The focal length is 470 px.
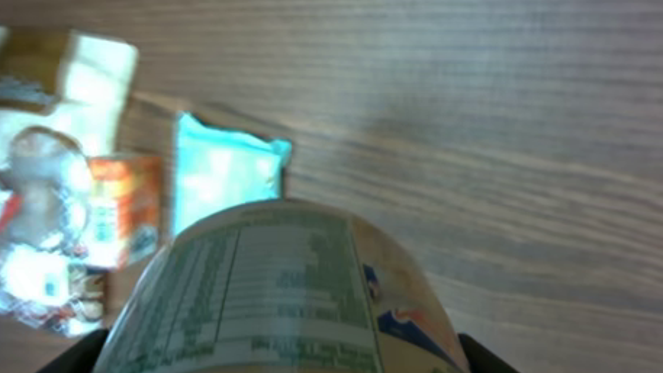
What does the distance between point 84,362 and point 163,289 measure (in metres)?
0.017

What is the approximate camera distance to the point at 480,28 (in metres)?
0.296

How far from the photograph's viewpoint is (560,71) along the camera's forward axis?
0.295m

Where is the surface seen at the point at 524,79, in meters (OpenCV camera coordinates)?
(0.117, -0.066, 0.298)

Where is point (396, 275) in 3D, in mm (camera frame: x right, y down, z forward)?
(12, 16, 88)

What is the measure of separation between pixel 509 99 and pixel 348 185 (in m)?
0.114

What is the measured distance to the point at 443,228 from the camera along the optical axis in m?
0.319

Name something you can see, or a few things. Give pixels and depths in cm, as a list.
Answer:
- round tub (279, 331): 6.6 cm

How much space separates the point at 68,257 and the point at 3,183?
0.077m

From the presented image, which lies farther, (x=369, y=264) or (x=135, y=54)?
(x=135, y=54)

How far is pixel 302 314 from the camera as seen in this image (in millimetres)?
70

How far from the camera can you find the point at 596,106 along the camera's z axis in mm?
295

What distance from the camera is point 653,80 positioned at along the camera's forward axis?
0.949 feet

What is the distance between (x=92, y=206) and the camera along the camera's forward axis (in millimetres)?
292

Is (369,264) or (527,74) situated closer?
(369,264)

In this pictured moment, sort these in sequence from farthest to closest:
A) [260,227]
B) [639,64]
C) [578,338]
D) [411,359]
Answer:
[578,338] > [639,64] > [260,227] > [411,359]

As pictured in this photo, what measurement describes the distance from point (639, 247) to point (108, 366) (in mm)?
324

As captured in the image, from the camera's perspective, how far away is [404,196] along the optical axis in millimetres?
319
